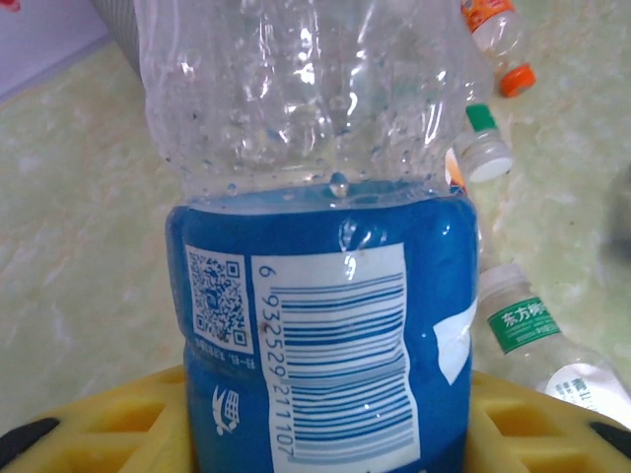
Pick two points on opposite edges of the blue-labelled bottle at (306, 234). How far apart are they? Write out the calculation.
True size ≈ 5.1 cm
Opposite edges: (168, 246), (475, 221)
Apparent size = √((475 − 168)² + (246 − 221)²) = 308 px
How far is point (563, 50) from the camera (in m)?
0.43
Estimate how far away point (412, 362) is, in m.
0.06
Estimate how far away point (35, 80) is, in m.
0.42
